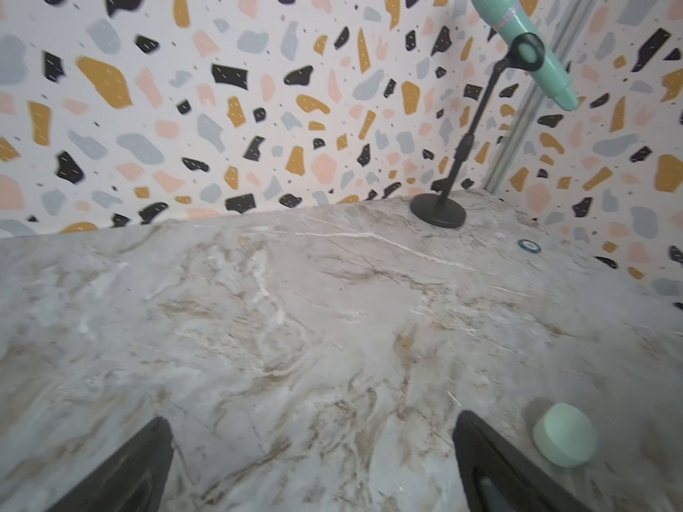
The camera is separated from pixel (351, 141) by 22.7 inches.
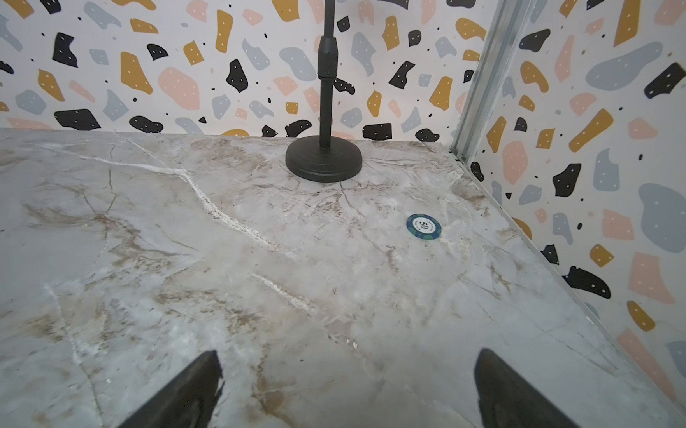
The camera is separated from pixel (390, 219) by 12.2 inches.
